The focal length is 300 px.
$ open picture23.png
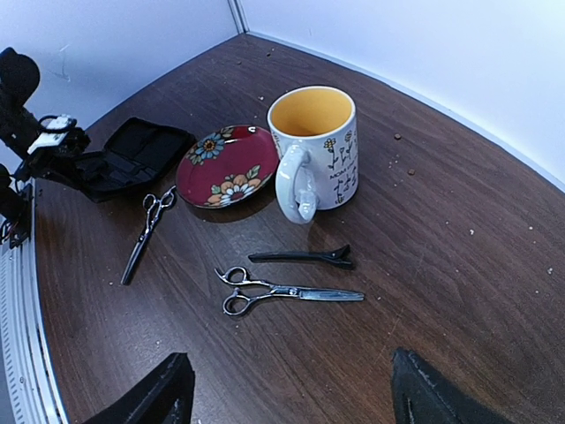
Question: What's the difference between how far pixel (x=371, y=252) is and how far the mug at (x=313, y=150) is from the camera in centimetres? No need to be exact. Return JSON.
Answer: {"value_cm": 4}

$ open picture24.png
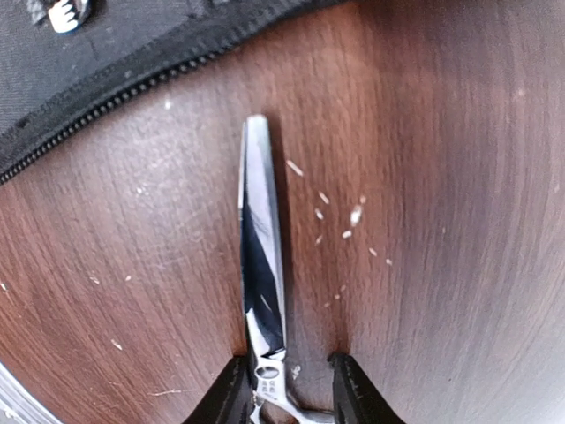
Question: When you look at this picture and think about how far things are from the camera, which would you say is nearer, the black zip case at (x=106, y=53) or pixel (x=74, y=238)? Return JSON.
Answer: {"value": "black zip case at (x=106, y=53)"}

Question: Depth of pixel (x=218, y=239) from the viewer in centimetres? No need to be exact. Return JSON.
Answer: {"value_cm": 7}

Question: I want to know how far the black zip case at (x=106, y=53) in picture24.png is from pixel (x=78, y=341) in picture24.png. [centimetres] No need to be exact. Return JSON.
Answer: {"value_cm": 10}

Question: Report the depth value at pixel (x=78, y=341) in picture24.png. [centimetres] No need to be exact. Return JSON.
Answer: {"value_cm": 9}

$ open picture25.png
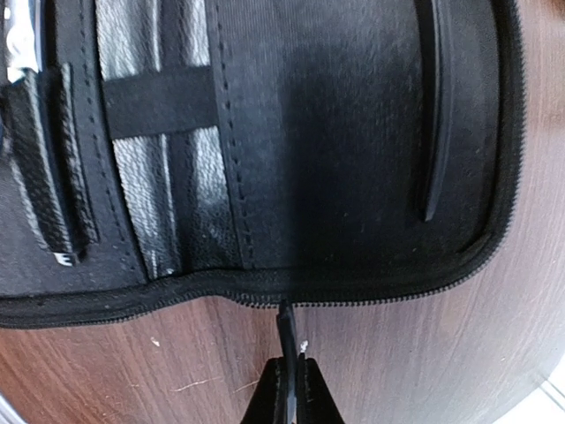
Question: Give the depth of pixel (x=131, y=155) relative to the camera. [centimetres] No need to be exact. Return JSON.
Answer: {"value_cm": 7}

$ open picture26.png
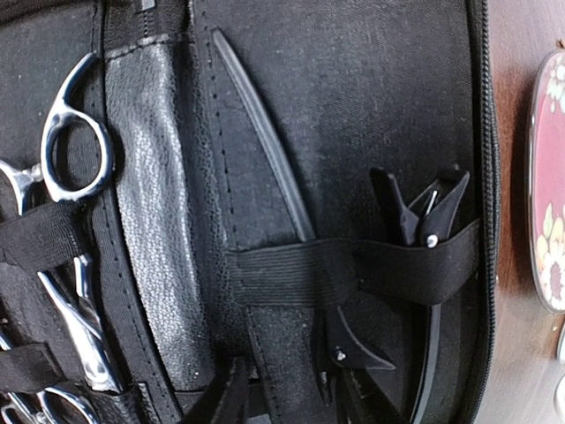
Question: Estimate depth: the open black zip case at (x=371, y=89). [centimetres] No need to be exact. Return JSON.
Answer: {"value_cm": 9}

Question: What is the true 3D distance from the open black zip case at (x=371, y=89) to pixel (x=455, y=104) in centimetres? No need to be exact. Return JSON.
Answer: {"value_cm": 4}

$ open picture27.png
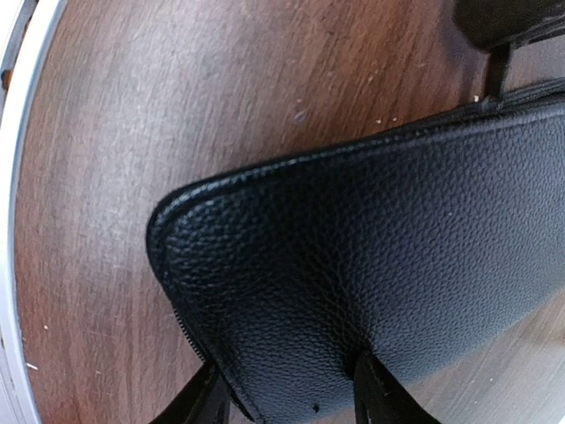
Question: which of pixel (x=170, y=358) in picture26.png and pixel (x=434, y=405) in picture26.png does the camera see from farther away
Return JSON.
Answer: {"value": "pixel (x=434, y=405) in picture26.png"}

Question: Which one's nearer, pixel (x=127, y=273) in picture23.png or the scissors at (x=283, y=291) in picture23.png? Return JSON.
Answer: {"value": "scissors at (x=283, y=291) in picture23.png"}

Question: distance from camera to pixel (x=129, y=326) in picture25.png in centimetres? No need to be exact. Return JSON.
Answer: {"value_cm": 10}

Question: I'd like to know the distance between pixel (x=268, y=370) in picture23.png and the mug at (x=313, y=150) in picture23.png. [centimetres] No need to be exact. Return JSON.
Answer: {"value_cm": 22}

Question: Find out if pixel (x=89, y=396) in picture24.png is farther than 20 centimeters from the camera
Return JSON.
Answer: {"value": false}

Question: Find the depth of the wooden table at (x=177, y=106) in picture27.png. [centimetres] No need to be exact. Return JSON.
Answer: {"value_cm": 8}

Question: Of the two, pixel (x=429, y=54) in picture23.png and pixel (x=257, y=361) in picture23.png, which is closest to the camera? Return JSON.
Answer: {"value": "pixel (x=257, y=361) in picture23.png"}

